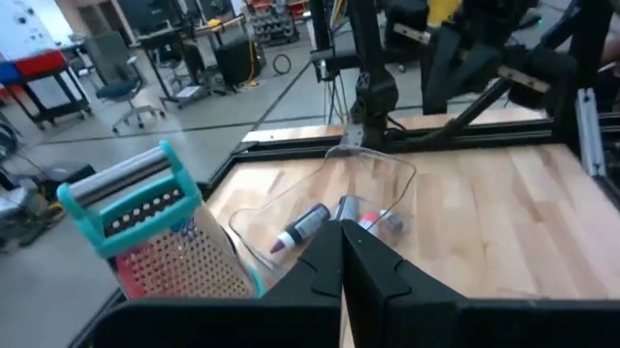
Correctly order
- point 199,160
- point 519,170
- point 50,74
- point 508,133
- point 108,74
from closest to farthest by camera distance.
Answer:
1. point 519,170
2. point 508,133
3. point 199,160
4. point 108,74
5. point 50,74

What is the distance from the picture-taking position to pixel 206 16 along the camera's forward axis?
15.348 ft

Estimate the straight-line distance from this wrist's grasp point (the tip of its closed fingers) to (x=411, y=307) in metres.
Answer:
0.059

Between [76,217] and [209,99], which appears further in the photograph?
[209,99]

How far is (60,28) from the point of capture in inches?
177.49

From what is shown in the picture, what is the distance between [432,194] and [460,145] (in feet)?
0.543

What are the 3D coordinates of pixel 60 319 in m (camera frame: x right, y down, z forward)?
(-1.326, 0.751, 1.632)

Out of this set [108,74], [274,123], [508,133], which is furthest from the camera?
[108,74]

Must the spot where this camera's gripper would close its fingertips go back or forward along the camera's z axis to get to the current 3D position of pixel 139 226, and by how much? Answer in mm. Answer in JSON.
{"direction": "forward", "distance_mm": 192}

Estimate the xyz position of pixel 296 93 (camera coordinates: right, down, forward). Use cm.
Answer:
(-19.2, -102.7, 384.5)

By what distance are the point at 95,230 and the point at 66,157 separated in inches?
169.38

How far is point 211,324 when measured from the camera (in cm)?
3.5

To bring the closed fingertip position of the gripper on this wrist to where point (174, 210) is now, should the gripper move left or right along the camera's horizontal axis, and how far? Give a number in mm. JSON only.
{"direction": "left", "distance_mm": 150}

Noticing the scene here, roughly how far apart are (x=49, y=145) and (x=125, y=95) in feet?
4.678

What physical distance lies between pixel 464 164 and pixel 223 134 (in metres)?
2.950

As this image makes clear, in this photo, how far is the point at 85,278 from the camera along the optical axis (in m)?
1.853

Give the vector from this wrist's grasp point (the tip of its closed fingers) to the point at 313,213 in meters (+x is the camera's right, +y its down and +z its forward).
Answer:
(-0.009, 0.041, 0.414)

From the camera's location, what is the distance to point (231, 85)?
14.842 feet

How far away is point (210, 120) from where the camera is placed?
369.0 cm

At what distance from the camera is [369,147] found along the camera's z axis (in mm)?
710

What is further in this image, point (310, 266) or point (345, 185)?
point (345, 185)

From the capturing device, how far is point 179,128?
144.66 inches

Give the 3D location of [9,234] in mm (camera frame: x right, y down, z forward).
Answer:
(-2375, 451, 2432)

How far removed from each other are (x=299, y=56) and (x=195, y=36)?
1745 mm

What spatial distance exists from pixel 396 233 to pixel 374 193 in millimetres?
116

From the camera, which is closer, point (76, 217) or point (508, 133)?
point (76, 217)

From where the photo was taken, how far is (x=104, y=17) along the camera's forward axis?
4713 mm
